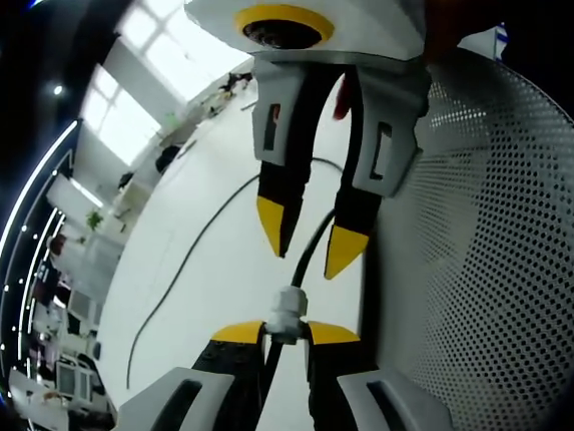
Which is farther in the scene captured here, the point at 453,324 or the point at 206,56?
the point at 206,56

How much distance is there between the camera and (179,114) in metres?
2.50

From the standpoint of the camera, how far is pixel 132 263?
27.99 inches

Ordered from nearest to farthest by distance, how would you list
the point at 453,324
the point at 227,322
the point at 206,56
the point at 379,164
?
the point at 379,164 → the point at 453,324 → the point at 227,322 → the point at 206,56

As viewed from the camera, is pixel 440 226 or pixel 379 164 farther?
pixel 440 226

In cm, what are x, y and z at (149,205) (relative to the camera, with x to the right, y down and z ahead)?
(-74.8, -6.1, 98.4)

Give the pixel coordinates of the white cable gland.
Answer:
(285,309)

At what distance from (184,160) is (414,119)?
1.20 meters

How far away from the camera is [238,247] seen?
1.320 feet

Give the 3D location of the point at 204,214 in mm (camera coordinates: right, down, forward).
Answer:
(-225, -3, 551)

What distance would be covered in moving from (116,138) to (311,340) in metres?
4.55

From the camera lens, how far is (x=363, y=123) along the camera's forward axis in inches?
3.04

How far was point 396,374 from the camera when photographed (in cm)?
4.8

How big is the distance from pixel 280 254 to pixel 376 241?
0.599 ft

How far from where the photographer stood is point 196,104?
2.23 metres

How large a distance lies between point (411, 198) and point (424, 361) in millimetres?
217

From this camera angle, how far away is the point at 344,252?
0.11 meters

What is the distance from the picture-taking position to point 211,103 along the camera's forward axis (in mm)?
1315
